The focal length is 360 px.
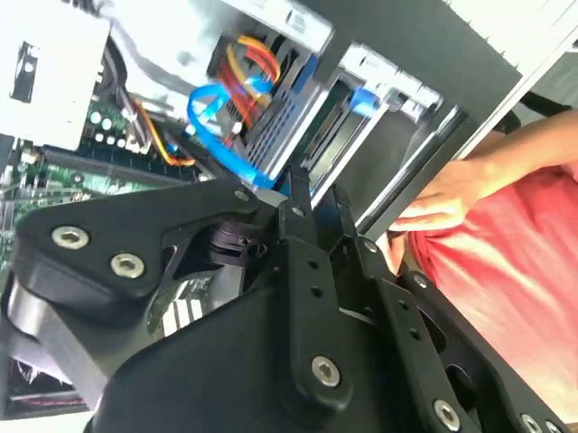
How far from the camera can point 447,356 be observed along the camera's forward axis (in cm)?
9.8

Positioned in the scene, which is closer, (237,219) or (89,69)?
(237,219)

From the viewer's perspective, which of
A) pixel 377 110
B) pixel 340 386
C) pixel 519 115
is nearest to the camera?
pixel 340 386

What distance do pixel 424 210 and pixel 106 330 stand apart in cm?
47.8

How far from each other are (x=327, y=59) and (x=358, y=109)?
1.82 inches

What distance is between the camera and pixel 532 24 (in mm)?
417

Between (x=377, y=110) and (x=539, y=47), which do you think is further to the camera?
(x=539, y=47)

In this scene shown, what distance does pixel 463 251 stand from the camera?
0.71m

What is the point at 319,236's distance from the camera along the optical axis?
0.14 meters

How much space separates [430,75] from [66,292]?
19.9 cm

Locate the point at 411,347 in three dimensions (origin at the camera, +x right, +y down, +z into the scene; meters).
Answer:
(0.027, 0.029, 0.077)

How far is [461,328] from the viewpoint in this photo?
0.325ft

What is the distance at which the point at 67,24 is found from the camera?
135 mm

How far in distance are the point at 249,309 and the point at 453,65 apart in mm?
187

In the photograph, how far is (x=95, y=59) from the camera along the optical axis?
0.15 meters

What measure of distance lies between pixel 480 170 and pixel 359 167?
31.8cm

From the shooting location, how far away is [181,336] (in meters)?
0.07

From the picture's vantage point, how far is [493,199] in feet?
2.21

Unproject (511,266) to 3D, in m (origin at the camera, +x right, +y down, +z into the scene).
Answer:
(0.401, 0.092, 0.635)

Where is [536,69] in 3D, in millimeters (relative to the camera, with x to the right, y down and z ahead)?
(330, -192, 468)

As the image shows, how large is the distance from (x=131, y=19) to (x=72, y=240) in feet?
0.91

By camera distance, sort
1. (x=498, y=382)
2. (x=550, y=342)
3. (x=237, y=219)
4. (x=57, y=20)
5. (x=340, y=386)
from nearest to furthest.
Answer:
(x=340, y=386), (x=498, y=382), (x=237, y=219), (x=57, y=20), (x=550, y=342)

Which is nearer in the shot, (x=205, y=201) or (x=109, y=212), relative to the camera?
(x=109, y=212)
